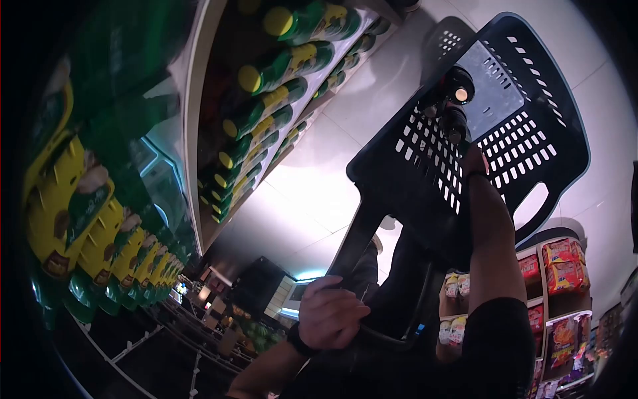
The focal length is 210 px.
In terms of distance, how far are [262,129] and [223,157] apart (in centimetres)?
10.5

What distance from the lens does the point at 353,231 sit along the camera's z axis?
1.101ft

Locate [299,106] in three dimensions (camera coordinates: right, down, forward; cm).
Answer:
(-9.3, -25.4, 47.1)

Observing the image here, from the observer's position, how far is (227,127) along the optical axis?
0.30 meters

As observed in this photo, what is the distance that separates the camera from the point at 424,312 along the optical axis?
1.161ft

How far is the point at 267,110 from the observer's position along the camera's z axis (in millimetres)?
339

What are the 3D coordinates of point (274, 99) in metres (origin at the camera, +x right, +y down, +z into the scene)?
(-0.116, -0.203, 0.342)

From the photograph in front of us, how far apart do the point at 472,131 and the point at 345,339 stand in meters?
0.83

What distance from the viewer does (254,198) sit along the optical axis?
1947 mm

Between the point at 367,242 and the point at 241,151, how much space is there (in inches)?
11.73

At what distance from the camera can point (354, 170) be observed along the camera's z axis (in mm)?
355

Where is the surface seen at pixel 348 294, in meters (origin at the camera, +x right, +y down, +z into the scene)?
(0.018, 0.121, 0.264)

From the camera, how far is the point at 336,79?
62.8 centimetres

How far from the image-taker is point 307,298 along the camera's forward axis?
0.27 m

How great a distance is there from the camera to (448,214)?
47.1cm
